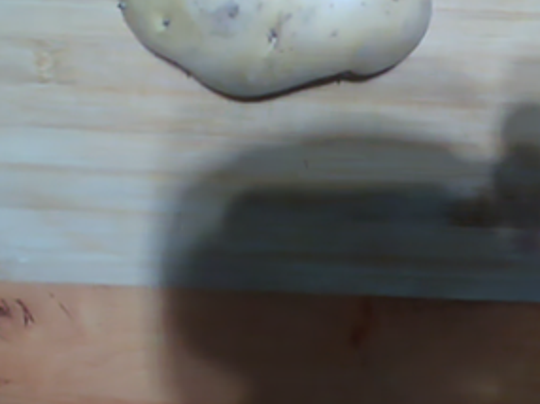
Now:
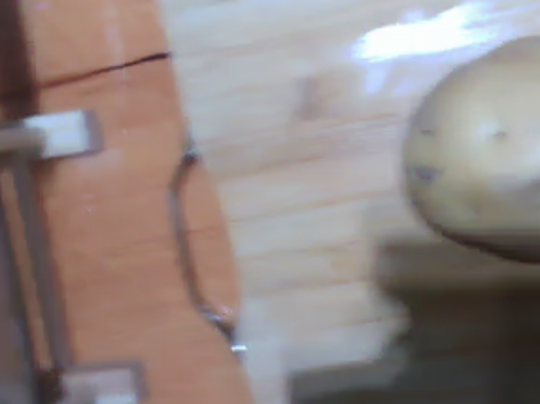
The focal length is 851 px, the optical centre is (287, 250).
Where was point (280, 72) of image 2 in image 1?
out of view
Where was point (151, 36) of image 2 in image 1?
out of view
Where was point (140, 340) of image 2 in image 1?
out of view
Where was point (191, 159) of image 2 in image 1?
out of view
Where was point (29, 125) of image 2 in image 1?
out of view
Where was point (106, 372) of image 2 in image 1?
out of view
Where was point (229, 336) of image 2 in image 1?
out of view
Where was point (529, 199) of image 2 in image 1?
[219, 23]
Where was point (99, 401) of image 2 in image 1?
out of view
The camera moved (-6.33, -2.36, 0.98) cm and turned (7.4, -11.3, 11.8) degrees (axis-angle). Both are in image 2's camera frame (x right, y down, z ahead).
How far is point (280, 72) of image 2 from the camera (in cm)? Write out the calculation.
In image 1: out of view, so can't triangulate
Depth ≈ 37.6 cm
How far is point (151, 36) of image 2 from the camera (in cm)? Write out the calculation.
In image 1: out of view, so can't triangulate
Depth ≈ 39.8 cm
